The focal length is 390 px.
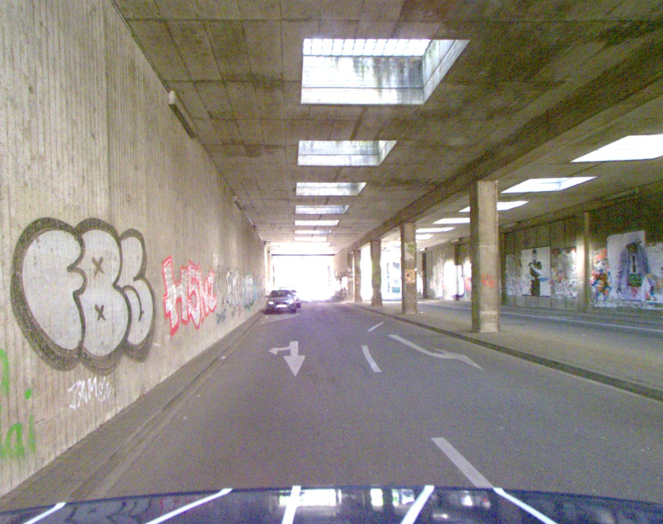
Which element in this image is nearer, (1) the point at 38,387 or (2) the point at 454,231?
(1) the point at 38,387

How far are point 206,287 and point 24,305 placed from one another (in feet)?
21.3

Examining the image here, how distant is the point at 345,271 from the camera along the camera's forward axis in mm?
38173

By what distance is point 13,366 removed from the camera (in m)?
2.70

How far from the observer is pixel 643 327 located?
46.6 feet

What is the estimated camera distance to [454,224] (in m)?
23.4

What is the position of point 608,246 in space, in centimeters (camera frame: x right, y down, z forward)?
(1154, -57, 1786)

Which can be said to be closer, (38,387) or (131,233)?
(38,387)

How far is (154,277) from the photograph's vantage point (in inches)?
229

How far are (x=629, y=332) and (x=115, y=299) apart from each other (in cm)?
1454

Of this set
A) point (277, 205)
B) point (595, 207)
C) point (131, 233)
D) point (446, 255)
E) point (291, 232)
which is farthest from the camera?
point (446, 255)

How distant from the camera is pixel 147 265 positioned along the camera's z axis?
18.0 ft

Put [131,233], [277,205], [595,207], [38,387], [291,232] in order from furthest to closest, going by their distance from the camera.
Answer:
1. [291,232]
2. [595,207]
3. [277,205]
4. [131,233]
5. [38,387]

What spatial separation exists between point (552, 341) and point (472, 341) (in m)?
2.32

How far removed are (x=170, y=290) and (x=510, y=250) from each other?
76.8 feet

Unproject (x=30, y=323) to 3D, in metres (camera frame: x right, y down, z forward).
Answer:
(-2.44, 0.49, 2.93)

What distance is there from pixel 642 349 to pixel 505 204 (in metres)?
9.26

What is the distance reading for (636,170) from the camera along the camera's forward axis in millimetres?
13048

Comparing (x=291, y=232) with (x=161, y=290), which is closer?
(x=161, y=290)

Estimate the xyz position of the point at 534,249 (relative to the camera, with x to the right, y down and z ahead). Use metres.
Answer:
(11.08, -0.61, 23.06)

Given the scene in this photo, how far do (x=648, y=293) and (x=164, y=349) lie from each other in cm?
1756

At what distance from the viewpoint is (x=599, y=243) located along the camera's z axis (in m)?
18.3

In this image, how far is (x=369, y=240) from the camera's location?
26.1m
